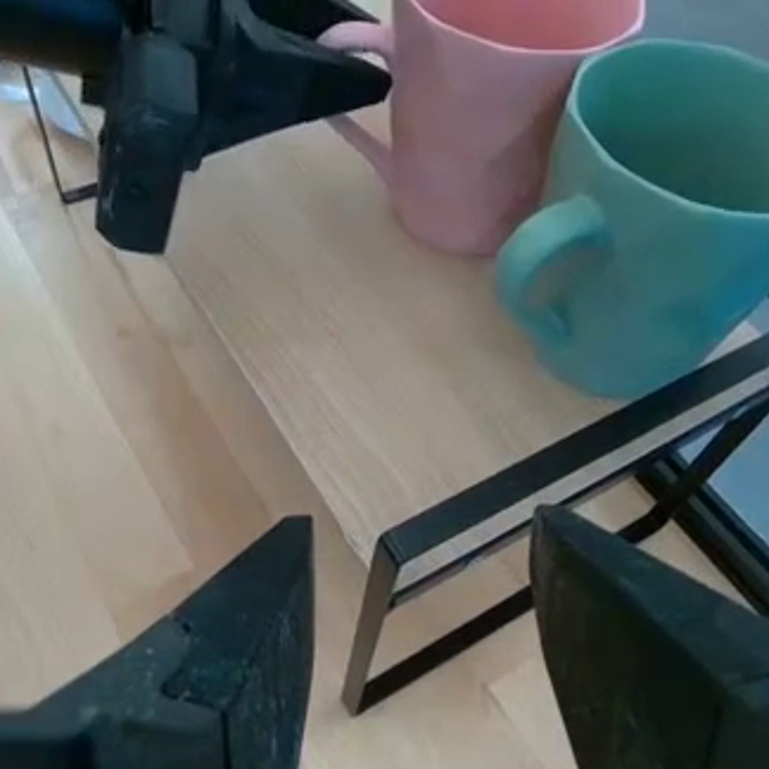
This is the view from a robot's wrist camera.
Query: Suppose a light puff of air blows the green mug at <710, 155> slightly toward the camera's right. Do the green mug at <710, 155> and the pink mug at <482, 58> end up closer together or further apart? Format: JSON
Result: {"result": "further apart"}
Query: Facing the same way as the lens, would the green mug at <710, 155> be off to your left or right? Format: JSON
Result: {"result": "right"}
